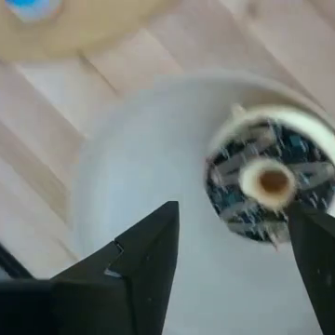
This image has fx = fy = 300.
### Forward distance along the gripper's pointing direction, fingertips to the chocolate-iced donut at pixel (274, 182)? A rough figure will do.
~0.06 m

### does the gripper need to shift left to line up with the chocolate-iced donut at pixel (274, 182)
No

